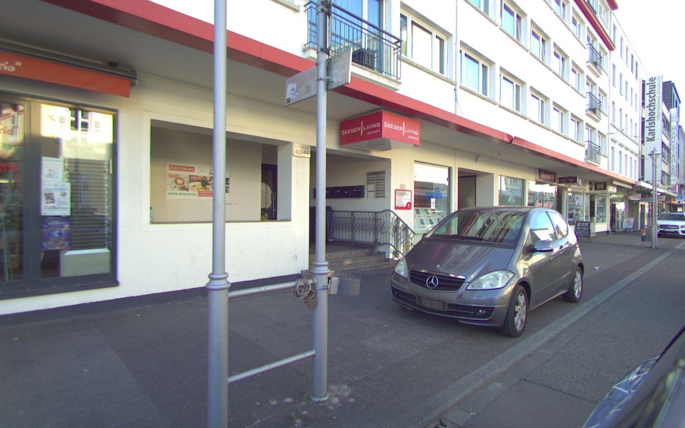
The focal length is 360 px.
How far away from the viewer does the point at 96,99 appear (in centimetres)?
479

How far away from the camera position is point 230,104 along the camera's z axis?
2.26 metres

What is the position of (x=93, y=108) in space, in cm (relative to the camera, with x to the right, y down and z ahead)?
(-340, -138, 480)

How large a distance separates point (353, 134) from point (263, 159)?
416 centimetres

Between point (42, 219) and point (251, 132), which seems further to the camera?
point (251, 132)

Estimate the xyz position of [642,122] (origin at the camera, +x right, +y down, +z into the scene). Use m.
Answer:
(28.66, -8.39, 34.23)

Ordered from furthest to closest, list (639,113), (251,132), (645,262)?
(639,113), (645,262), (251,132)

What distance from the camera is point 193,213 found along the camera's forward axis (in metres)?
7.64

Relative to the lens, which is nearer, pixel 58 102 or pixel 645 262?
pixel 58 102

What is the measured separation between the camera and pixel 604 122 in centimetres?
2402

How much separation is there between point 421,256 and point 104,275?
4387 millimetres

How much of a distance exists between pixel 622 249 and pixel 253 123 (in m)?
15.4

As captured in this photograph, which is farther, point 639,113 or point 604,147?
point 639,113

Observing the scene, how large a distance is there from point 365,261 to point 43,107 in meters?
6.56

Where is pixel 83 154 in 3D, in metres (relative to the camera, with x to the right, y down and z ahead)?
(-3.58, -0.79, 4.86)

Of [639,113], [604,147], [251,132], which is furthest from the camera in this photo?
[639,113]

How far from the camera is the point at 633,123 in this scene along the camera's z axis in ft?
102

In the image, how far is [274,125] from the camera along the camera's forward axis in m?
6.67

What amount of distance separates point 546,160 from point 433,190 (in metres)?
6.95

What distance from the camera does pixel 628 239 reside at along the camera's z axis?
19.4m

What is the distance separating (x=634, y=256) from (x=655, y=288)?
21.6 feet

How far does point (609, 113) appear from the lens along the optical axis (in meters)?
25.0

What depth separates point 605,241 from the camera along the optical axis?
17598 millimetres
